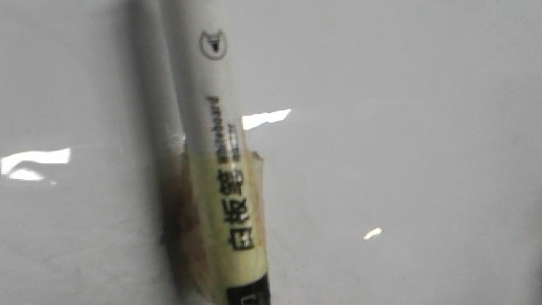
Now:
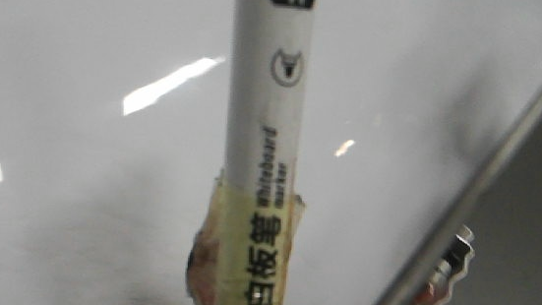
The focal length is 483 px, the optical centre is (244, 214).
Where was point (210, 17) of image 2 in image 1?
[404, 108]
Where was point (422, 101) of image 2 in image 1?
[535, 231]
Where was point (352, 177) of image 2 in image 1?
[462, 281]
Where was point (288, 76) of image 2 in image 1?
moved
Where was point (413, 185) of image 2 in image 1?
out of view
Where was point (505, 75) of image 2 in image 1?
out of view
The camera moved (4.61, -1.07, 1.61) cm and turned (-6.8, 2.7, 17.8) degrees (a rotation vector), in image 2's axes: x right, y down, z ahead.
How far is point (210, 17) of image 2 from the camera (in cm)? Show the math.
In image 1: (404, 108)
Lens distortion: small
Corrected for the turn = (404, 108) rotated by (6.8, -2.7, -17.8) degrees = (335, 6)
Disparity in x = 335 − 210 = 125 px
Pixels from centre = 335 − 244 = 91 px
Depth = (focal length × move right − pixels from centre × move ahead) ÷ disparity = (483 × 4.61 − 91 × 1.61) ÷ 125 = (2226.63 − 146.51) ÷ 125 = 2080.12 ÷ 125 = 16.6 cm
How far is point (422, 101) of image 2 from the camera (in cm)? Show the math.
In image 1: (535, 231)
Lens distortion: small
Corrected for the turn = (535, 231) rotated by (6.8, -2.7, -17.8) degrees = (491, 89)
Disparity in x = 491 − 422 = 69 px
Pixels from centre = 491 − 244 = 247 px
Depth = (focal length × move right − pixels from centre × move ahead) ÷ disparity = (483 × 4.61 − 247 × 1.61) ÷ 69 = (2226.63 − 397.67) ÷ 69 = 1828.96 ÷ 69 = 26.5 cm
